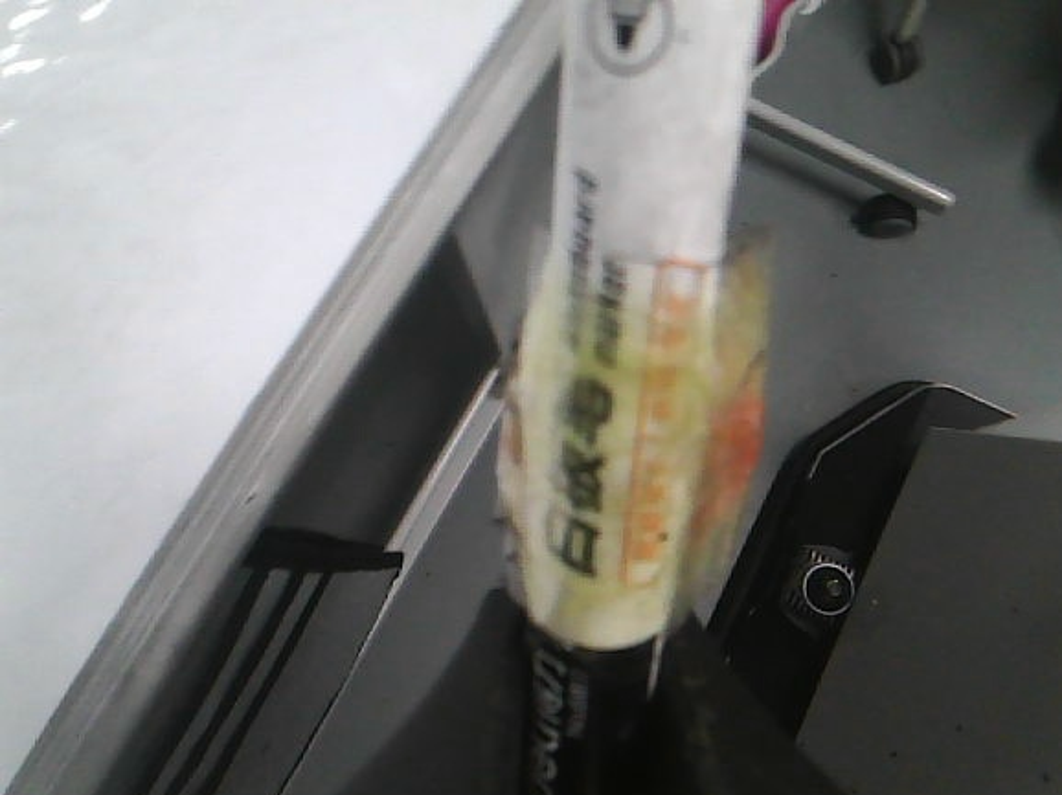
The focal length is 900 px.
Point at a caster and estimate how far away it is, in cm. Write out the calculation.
Position in the image: (884, 215)
Edge pixels: (853, 216), (915, 216)
Size in the image = 915 − 853 = 62 px
True size ≈ 7.1 cm
Depth = focal length × true size / size in the image = 900 × 7.1 / 62 = 103.1 cm
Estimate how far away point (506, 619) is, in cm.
10.2
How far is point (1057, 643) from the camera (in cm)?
57.9
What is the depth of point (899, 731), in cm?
67.7
